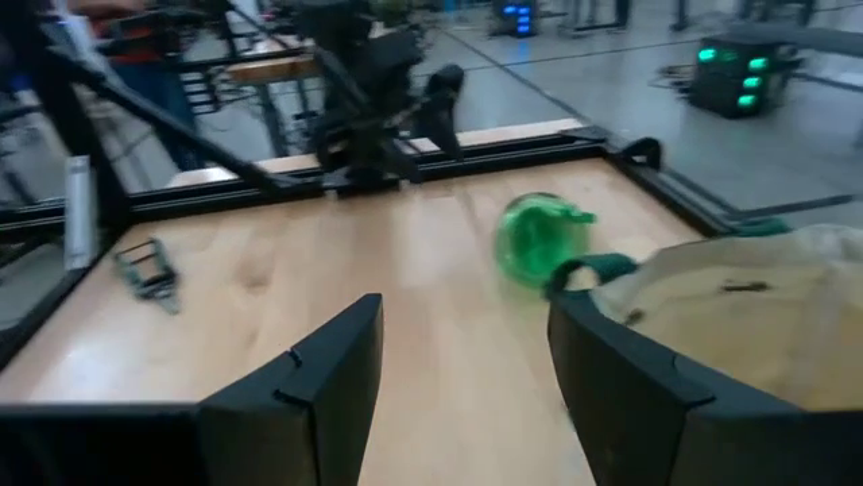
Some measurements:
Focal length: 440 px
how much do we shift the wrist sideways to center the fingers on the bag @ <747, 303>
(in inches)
7 in right.
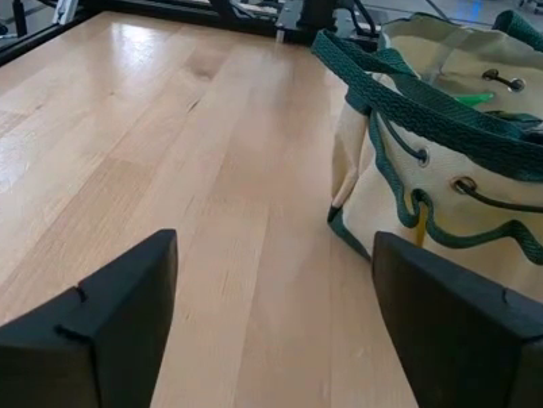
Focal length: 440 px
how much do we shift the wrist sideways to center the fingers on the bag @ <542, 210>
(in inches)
4 in right.
